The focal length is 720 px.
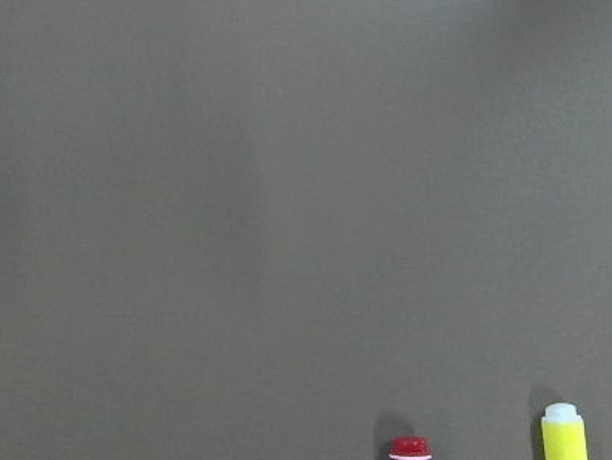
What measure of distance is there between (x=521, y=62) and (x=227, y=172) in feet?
0.45

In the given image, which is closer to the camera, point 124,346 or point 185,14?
point 124,346

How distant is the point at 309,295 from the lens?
28.3 cm

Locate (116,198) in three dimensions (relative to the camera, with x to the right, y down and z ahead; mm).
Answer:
(-74, -12, 281)

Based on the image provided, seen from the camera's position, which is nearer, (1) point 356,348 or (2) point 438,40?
(1) point 356,348

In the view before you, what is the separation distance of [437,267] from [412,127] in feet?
0.20

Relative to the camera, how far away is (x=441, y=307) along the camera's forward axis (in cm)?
28.8

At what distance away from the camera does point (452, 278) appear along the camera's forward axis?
0.29 m

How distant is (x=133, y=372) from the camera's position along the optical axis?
272 mm

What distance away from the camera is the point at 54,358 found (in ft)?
0.89

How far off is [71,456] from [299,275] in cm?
10.5

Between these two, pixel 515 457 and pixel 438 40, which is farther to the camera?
pixel 438 40

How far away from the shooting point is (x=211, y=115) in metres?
0.29

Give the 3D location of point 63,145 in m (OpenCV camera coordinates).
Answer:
(-0.094, -0.033, 0.282)

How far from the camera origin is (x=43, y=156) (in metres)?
0.28

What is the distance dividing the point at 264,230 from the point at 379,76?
0.270 ft

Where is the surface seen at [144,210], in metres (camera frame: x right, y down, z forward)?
(-0.063, -0.008, 0.282)

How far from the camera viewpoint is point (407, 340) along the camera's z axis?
0.28 meters

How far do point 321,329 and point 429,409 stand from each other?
0.05 meters

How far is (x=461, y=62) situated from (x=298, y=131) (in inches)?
3.10

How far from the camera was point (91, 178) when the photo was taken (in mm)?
281
